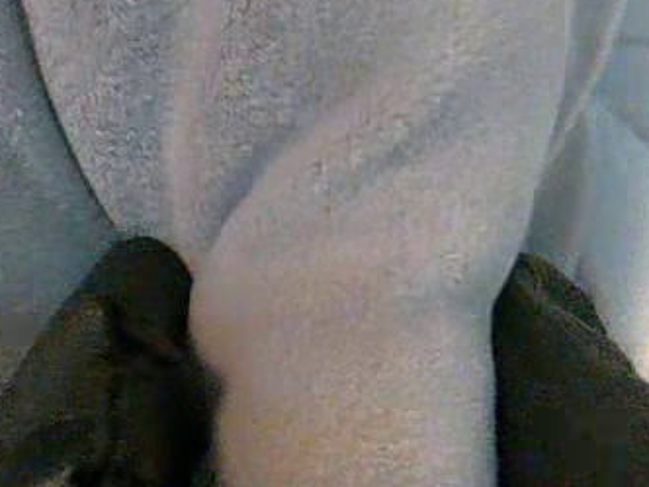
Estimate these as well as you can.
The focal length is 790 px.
Estimate the camera's range to the spot at pixel x=245, y=184. Give it in centimetres. Answer in a sentence.
Answer:
In camera coordinates, the spot at pixel x=245, y=184 has a depth of 8.1 cm.
i need the depth for the spot at pixel x=524, y=337
Give it in centimetres. Tell me briefly.
Answer:
The spot at pixel x=524, y=337 sits 7.4 cm from the camera.
Estimate the distance that separates the spot at pixel x=434, y=313 and the spot at pixel x=313, y=415. Give it in centimetres. Answer in a sentence.
Answer:
distance from the spot at pixel x=434, y=313 to the spot at pixel x=313, y=415 is roughly 1.4 cm
Give me the depth of the spot at pixel x=247, y=331. Give it in centimetres. Tell me briefly.
Answer:
The spot at pixel x=247, y=331 sits 7.5 cm from the camera.
For this image, determine the depth of the spot at pixel x=434, y=313. Give it in centimetres. Answer in a sentence.
Answer:
The range from the camera to the spot at pixel x=434, y=313 is 7.1 cm.
Estimate the distance between the camera and the spot at pixel x=477, y=292. Give it in centimetres. Answer in a sentence.
Answer:
The spot at pixel x=477, y=292 is at a depth of 7.3 cm.
Find the distance between the spot at pixel x=313, y=415 and the camera. Give it in centimetres. Answer in a sentence.
Answer:
Along the camera's viewing axis, the spot at pixel x=313, y=415 is 6.9 cm out.
